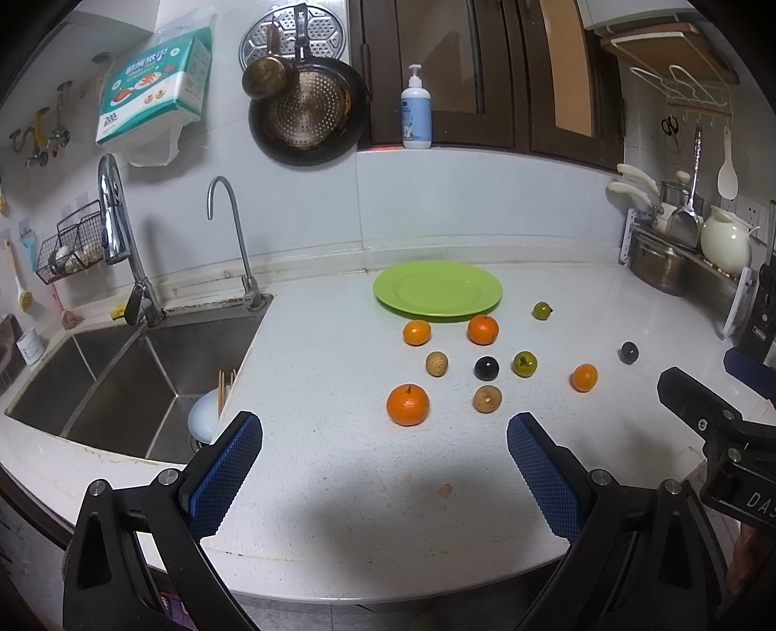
Pushing the small tan fruit at [437, 360] over toward the strainer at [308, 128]: right or left, camera view? Left
If a portrait-mode effect kept the foreground crisp and blurred the background, which of the strainer or the orange at [408, 402] would end up blurrier? The strainer
Which direction, left or right, would the strainer need to go to end up on the other side of the small tan fruit at [437, 360] as seen by the camera? Right
With y pointing up, when moving the mouse from the strainer to the orange at [408, 402], is the vertical offset positive or negative? Negative
